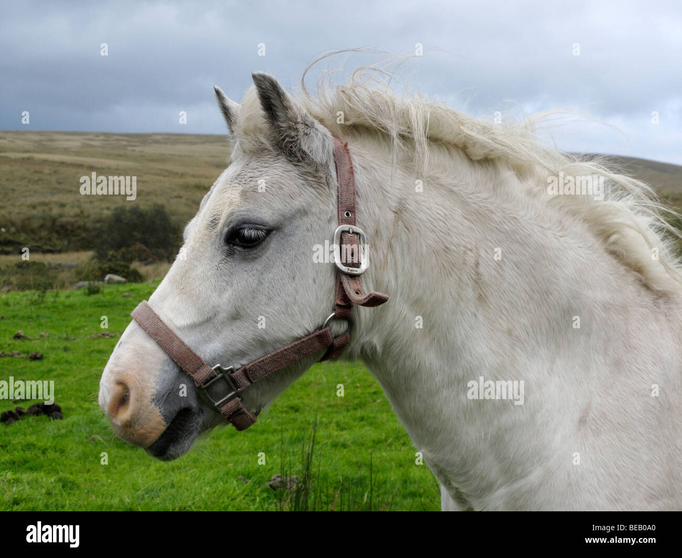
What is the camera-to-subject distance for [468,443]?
7.25ft

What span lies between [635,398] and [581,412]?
0.80 feet

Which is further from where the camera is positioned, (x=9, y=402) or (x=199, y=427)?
(x=9, y=402)

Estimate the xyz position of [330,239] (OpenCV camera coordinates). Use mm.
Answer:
(-46, -177, 2121)

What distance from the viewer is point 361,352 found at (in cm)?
234

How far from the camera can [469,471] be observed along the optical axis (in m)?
2.26

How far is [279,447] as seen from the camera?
6871mm

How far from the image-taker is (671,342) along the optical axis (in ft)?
7.38

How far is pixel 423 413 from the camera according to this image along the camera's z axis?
2.23 m

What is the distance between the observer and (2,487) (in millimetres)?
5168

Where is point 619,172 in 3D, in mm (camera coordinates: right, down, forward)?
(1640, -629, 2805)

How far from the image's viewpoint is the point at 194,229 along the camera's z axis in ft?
7.22

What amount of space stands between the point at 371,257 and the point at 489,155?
2.80ft

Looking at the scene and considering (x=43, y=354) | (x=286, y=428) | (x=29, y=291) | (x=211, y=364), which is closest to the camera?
(x=211, y=364)

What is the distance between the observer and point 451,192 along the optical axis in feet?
7.59

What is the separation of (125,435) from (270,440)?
5444 mm

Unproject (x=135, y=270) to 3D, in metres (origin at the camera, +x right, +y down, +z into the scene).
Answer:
(-8.28, -0.33, 19.14)

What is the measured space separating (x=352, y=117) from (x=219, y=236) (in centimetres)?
90

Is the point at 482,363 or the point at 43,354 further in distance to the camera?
the point at 43,354

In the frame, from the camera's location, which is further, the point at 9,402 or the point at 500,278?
the point at 9,402

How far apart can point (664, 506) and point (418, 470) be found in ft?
15.1

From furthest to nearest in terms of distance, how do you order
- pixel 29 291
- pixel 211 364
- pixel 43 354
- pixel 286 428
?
pixel 29 291 → pixel 43 354 → pixel 286 428 → pixel 211 364

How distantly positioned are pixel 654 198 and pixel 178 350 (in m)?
2.79
